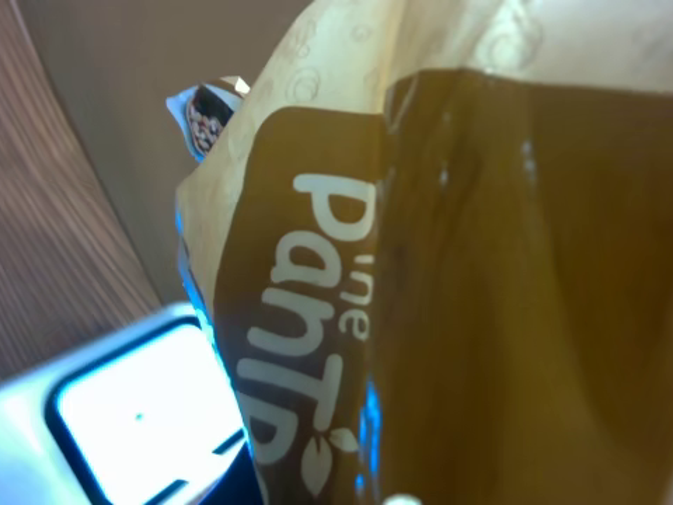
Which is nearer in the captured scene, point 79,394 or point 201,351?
point 79,394

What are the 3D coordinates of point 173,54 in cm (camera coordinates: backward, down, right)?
(-32.2, -13.9, -11.4)

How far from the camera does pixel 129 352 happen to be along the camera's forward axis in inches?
8.89

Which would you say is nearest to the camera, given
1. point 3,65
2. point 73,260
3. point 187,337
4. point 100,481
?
point 100,481

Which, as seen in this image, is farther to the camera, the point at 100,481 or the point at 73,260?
the point at 73,260

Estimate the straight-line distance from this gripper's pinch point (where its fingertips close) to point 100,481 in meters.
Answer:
0.16

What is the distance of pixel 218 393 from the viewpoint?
24.1cm

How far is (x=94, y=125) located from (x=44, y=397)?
0.23m

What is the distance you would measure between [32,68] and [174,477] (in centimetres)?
31.8

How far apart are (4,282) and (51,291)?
2.4cm

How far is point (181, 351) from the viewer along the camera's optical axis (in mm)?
239

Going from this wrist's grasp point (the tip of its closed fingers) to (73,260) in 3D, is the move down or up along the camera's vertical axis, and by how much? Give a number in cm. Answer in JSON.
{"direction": "up", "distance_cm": 2.9}

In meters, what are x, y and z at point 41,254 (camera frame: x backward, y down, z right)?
(-0.292, 0.001, -0.184)

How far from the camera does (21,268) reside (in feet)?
0.92

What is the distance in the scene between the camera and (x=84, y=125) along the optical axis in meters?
0.35

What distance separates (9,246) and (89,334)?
0.229 feet

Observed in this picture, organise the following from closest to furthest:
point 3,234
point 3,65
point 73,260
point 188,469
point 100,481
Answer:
point 100,481, point 188,469, point 3,234, point 73,260, point 3,65

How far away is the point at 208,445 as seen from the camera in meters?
0.23

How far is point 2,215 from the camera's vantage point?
0.937ft

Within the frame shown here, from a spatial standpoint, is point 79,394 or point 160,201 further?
point 160,201

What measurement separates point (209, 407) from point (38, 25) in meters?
0.33

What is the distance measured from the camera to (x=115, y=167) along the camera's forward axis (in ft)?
1.16

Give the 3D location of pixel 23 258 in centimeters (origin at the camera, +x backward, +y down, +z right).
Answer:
(-28.3, 0.4, -18.9)

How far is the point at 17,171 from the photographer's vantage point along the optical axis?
1.000 ft

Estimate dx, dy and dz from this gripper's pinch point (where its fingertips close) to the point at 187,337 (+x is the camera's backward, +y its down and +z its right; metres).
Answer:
(-0.148, 0.010, -0.083)
